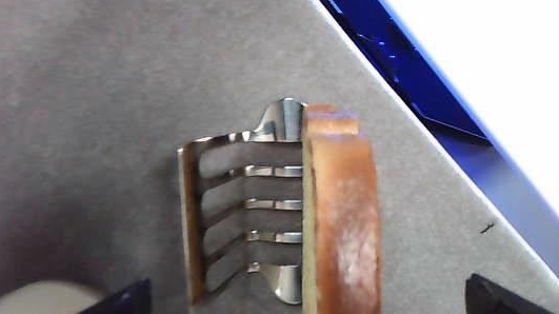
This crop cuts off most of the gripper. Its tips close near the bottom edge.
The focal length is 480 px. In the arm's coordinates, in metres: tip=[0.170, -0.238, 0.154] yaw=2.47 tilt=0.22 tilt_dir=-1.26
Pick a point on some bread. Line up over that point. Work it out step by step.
Bread: pixel (344, 258)
Going straight down, the gripper lands at: (312, 310)
Gap right in the image ≈ 0.008 m
Gap up in the image ≈ 0.015 m
Image right, in the arm's axes = (cos(yaw), sin(yaw)) = (cos(2.47), sin(2.47)) = (-0.783, 0.622)
Image up, in the arm's axes = (-sin(yaw), cos(yaw)) = (-0.622, -0.783)
Move = gap right · image right + gap up · image up = 0.008 · (-0.783, 0.622) + 0.015 · (-0.622, -0.783) = (-0.016, -0.007) m
New position = tip + move = (0.170, -0.238) + (-0.016, -0.007) = (0.154, -0.245) m
Length of the move = √((-0.016)² + (-0.007)²) = 0.017 m
Lined up to begin with (within 0.02 m)? 0.017 < 0.02, so yes
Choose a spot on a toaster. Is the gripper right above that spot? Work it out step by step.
Toaster: pixel (27, 311)
Going straight down, the gripper lands at: (312, 310)
Gap right in the image ≈ -0.159 m
Gap up in the image ≈ -0.054 m
Image right, in the arm's axes = (cos(yaw), sin(yaw)) = (cos(2.47), sin(2.47)) = (-0.783, 0.622)
Image up, in the arm's axes = (-sin(yaw), cos(yaw)) = (-0.622, -0.783)
Move = gap right · image right + gap up · image up = -0.159 · (-0.783, 0.622) + (-0.054) · (-0.622, -0.783) = (0.158, -0.057) m
New position = tip + move = (0.170, -0.238) + (0.158, -0.057) = (0.328, -0.295) m
Length of the move = √(0.158² + (-0.057)²) = 0.168 m
Lined up (within 0.02 m)? 0.168 ≥ 0.02, so no
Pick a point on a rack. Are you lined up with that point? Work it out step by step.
Rack: pixel (233, 205)
Going straight down, the gripper lands at: (312, 310)
Gap right in the image ≈ -0.071 m
Gap up in the image ≈ -0.010 m (as if seen from straight overhead; perspective puts the point's pixel above the landing spot)
Image right, in the arm's axes = (cos(yaw), sin(yaw)) = (cos(2.47), sin(2.47)) = (-0.783, 0.622)
Image up, in the arm's axes = (-sin(yaw), cos(yaw)) = (-0.622, -0.783)
Move = gap right · image right + gap up · image up = -0.071 · (-0.783, 0.622) + (-0.010) · (-0.622, -0.783) = (0.062, -0.036) m
New position = tip + move = (0.170, -0.238) + (0.062, -0.036) = (0.232, -0.274) m
Length of the move = √(0.062² + (-0.036)²) = 0.072 m
Lined up (within 0.02 m)? 0.072 ≥ 0.02, so no
